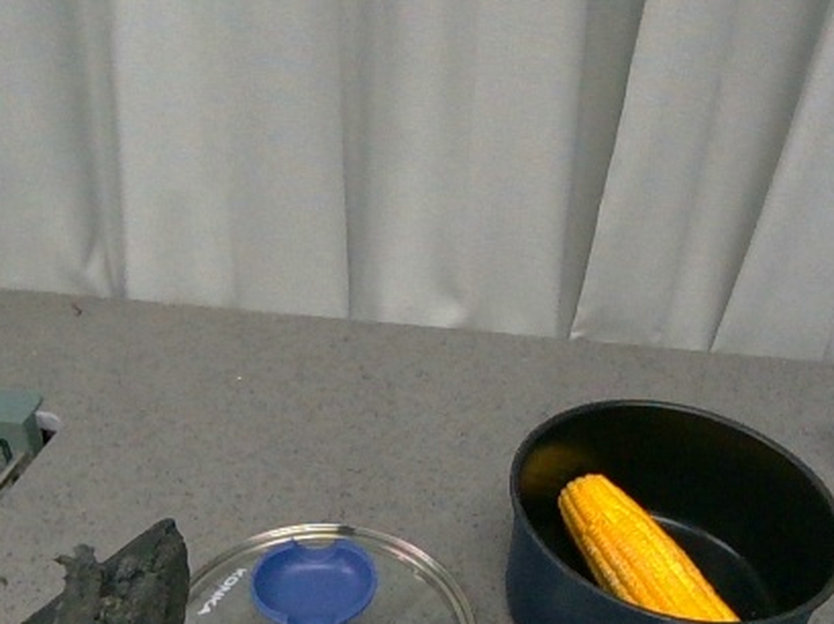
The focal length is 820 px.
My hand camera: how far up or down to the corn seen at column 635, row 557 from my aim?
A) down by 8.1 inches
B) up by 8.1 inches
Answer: A) down by 8.1 inches
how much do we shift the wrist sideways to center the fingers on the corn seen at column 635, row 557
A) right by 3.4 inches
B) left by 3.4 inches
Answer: A) right by 3.4 inches
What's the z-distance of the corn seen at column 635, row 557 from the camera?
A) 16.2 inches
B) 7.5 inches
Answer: A) 16.2 inches
